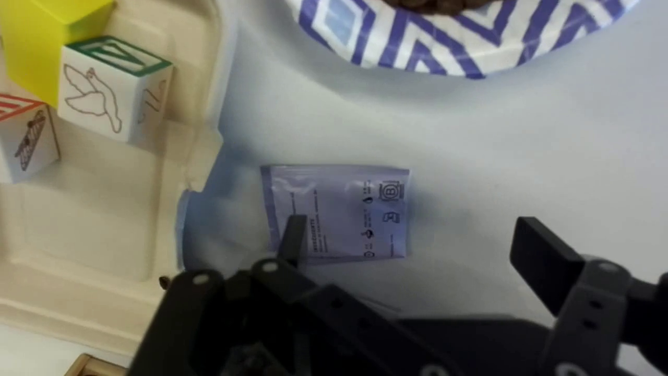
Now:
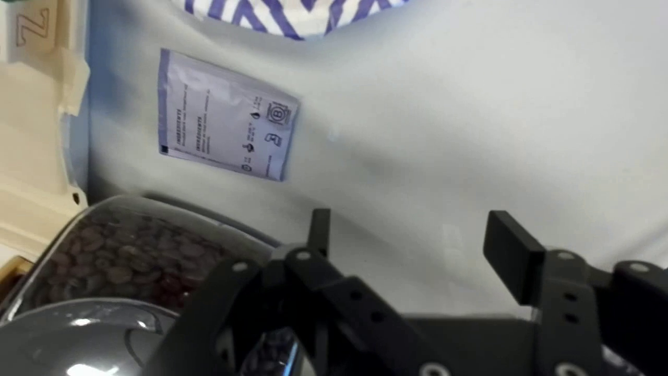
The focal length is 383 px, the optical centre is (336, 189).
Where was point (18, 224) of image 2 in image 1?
[99, 320]
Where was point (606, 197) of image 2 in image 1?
out of view
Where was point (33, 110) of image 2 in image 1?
[127, 191]
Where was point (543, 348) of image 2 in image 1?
on the gripper
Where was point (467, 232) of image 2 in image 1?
hidden
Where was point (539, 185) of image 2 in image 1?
out of view
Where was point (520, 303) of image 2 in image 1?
on the gripper
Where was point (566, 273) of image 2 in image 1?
on the gripper
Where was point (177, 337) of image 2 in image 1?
on the gripper
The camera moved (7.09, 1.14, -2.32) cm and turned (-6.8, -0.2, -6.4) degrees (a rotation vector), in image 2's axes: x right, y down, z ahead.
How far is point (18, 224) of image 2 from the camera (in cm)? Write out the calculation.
In image 1: (99, 320)
Lens distortion: small
Without the rotation = (99, 320) rotated by (6.8, 0.2, 6.4) degrees = (97, 245)
Disparity in x = 97 - 18 = 79 px
Pixels from centre = 97 - 336 = -239 px
Depth = (focal length · move right - pixels from centre · move ahead) / disparity = (383 · 7.09 - (-239) · (-2.32)) / 79 = (2715.47 - 554.48) / 79 = 2160.99 / 79 = 27.4 cm
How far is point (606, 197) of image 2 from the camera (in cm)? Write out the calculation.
In image 1: out of view, so can't triangulate
Depth ≈ 21.2 cm
